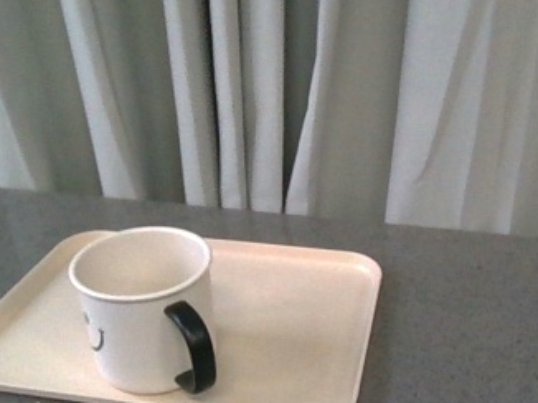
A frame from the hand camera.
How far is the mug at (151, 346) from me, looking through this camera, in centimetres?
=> Roughly 42.7 centimetres.
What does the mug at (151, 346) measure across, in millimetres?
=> It's about 81 millimetres across.
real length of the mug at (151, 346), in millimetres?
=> 117 millimetres or so.
